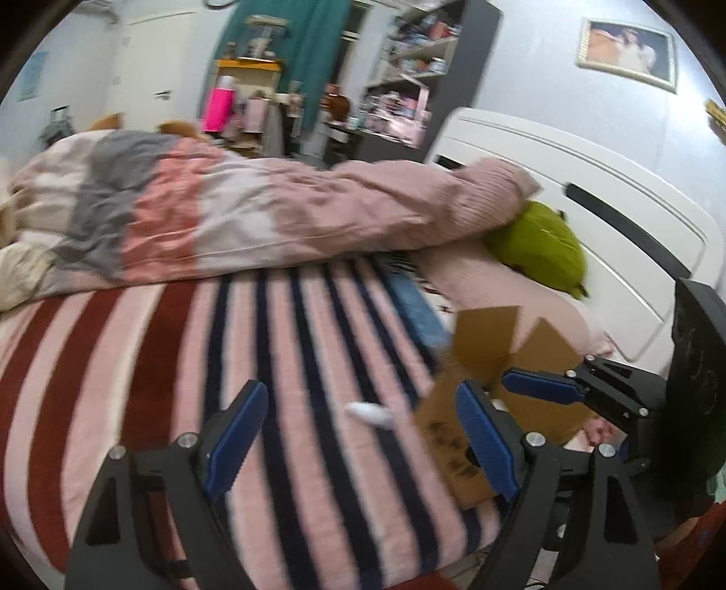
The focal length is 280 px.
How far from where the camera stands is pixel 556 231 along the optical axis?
624 mm

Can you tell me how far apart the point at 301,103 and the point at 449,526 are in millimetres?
2907

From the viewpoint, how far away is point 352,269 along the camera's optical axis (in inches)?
25.33

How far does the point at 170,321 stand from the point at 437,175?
1.946 feet

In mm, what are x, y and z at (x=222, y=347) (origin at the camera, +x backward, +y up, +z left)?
(-361, -59, 200)

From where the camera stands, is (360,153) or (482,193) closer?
(482,193)

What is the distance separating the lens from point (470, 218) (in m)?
0.628

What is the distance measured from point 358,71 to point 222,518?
3.272 meters

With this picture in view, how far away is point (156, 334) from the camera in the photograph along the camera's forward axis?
33.3 centimetres

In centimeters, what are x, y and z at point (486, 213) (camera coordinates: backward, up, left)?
(-62.4, 23.6, -31.4)

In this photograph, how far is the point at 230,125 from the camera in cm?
189.6

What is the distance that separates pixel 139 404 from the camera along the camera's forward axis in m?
0.241

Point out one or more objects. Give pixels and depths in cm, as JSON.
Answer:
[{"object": "striped bedspread", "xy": [150, 363], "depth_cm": 29.2}]

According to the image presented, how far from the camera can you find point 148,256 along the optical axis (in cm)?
39.4

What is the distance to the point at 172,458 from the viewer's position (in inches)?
2.37

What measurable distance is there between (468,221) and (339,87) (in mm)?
2641

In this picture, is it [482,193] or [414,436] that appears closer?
[414,436]

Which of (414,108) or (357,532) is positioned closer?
(357,532)
